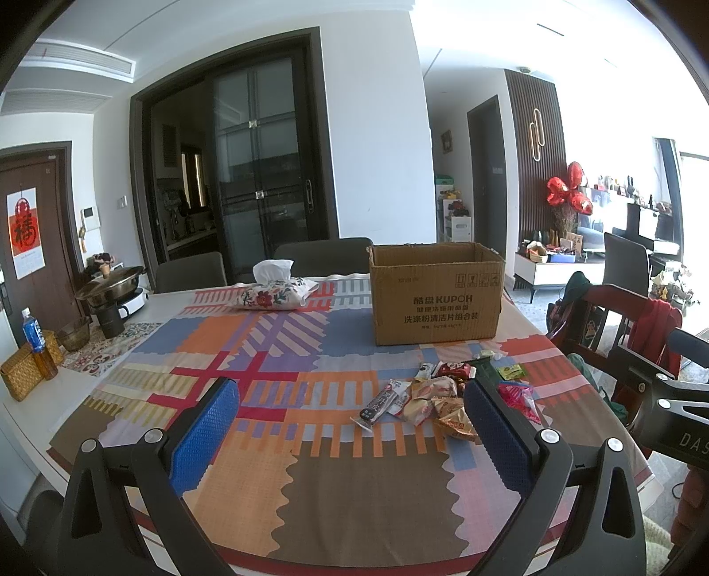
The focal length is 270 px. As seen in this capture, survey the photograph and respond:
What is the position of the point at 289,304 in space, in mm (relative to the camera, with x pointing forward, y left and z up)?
(649, 150, -8)

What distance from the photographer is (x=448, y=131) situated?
142.58 inches

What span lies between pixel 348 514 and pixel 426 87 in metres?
3.886

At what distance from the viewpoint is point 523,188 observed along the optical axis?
6.828 ft

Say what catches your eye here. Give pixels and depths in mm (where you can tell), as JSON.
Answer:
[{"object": "floral fabric tissue holder", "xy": [277, 295], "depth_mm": 654}, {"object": "bottle", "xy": [38, 346]}, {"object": "woven cloth", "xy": [266, 355], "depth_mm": 488}, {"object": "long dark stick pack", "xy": [383, 401], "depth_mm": 333}, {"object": "wicker basket", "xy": [20, 377]}, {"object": "metal pot", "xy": [111, 286]}]

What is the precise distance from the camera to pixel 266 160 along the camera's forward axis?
5.036 ft

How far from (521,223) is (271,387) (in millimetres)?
2715

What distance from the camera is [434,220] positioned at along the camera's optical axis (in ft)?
5.131

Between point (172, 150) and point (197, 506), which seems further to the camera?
point (172, 150)

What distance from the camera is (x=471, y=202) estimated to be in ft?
11.020

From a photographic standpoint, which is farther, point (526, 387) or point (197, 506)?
point (526, 387)

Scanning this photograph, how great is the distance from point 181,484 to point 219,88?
7.014 ft

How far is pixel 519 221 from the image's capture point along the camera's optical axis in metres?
2.223

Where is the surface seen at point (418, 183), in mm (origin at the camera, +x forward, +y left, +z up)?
(1480, -400, 698)

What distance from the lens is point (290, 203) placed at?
1643mm

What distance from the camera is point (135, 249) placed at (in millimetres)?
1644

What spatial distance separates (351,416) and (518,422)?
0.293m

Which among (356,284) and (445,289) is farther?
(356,284)
